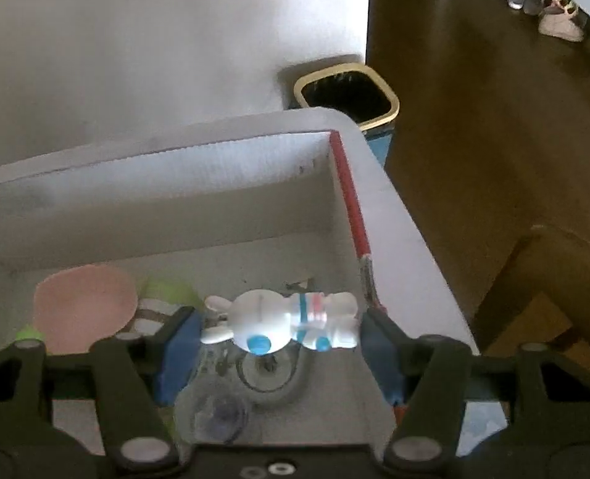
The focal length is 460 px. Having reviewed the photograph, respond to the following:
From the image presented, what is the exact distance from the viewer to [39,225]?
296 millimetres

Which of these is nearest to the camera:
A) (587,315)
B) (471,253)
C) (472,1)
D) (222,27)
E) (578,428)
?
(578,428)

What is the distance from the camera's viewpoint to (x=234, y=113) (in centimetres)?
126.5

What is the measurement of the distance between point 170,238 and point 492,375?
0.28 metres

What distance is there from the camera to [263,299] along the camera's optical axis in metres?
0.14

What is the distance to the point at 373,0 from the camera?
1872mm

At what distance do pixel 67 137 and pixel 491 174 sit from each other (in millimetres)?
1265

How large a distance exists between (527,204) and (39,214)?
51.77 inches

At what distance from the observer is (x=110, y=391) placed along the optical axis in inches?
2.90

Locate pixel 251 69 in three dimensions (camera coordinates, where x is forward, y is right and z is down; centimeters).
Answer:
(115.1, -11.4, -44.8)

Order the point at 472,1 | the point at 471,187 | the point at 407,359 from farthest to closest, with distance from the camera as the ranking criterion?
1. the point at 472,1
2. the point at 471,187
3. the point at 407,359

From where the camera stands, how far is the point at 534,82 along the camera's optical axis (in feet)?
5.11

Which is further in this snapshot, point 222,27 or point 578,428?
point 222,27

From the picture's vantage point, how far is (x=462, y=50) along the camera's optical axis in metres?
1.67

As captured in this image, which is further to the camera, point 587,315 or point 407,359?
point 587,315

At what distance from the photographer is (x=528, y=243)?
35.1 centimetres

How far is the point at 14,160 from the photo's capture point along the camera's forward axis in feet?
3.78

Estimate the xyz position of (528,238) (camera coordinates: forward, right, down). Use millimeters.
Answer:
(352, 196, 1)

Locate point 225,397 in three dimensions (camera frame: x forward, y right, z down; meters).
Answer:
(0.231, -0.036, 0.084)

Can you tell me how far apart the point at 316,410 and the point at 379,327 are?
0.622 ft

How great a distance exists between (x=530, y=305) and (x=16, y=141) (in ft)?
4.19

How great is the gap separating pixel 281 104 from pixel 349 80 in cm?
22.0
